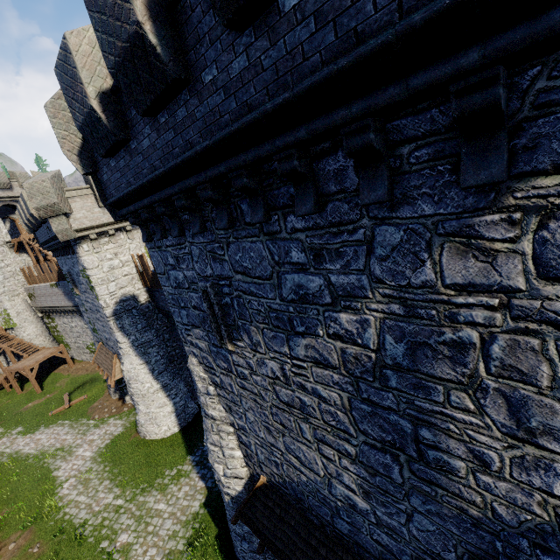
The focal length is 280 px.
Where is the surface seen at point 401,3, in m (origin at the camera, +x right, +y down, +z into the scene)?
(0.92, -2.10, 2.12)

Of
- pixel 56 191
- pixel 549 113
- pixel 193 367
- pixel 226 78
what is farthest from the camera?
pixel 56 191

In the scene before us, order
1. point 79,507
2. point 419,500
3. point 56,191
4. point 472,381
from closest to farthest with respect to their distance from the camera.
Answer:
point 472,381 → point 419,500 → point 56,191 → point 79,507

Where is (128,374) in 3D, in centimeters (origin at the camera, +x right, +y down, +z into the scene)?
(-984, 615, 1814)

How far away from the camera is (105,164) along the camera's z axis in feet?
23.6

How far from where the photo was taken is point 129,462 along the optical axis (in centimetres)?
1769

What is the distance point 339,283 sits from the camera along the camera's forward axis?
13.5ft

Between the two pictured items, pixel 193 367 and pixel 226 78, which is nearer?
pixel 226 78

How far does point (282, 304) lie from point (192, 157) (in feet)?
9.60

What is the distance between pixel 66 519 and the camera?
15.0 metres

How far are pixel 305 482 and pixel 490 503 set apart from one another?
460cm

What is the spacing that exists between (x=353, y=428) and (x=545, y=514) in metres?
2.54

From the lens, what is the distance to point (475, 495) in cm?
385

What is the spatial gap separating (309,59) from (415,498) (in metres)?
6.42

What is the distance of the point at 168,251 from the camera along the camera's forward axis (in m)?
7.70

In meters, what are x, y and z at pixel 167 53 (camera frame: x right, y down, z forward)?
(-1.48, -2.98, 3.69)

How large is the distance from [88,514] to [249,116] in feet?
68.9

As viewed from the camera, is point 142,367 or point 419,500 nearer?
point 419,500

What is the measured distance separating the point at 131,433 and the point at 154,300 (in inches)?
398

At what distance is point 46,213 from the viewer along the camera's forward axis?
14641 mm

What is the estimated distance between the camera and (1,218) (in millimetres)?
33094

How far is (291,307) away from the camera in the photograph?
16.5ft

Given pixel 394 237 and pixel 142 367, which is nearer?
pixel 394 237
